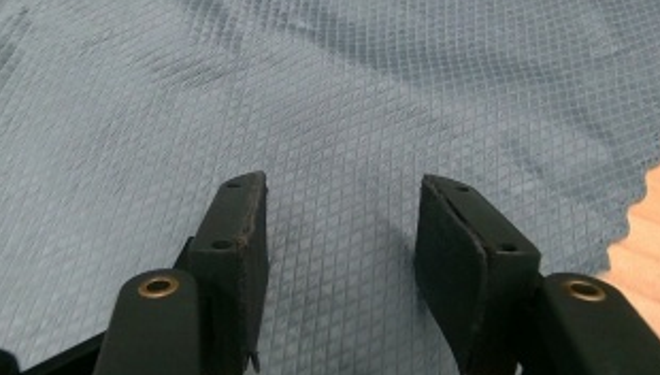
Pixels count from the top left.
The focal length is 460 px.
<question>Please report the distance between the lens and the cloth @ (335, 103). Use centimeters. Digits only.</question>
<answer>13.3</answer>
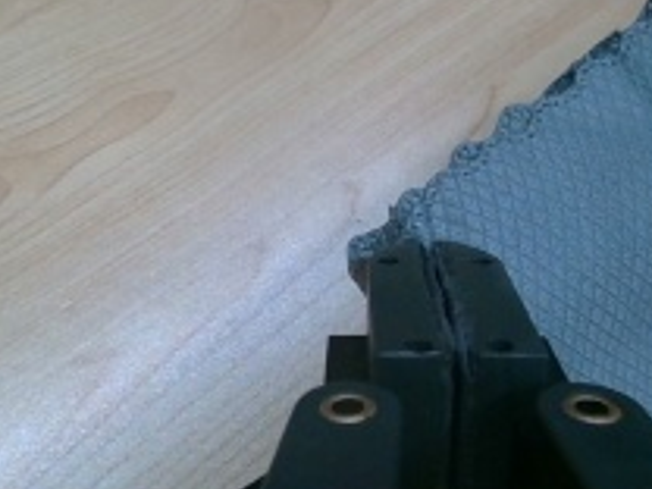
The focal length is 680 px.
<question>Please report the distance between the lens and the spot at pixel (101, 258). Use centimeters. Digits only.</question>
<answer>17.7</answer>
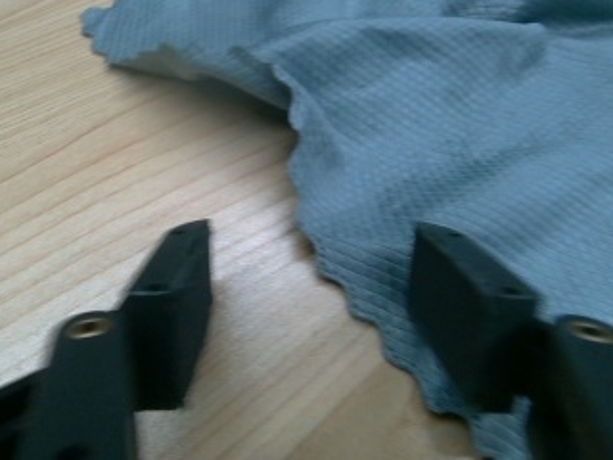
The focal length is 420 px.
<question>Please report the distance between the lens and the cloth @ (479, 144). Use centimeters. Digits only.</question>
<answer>12.5</answer>
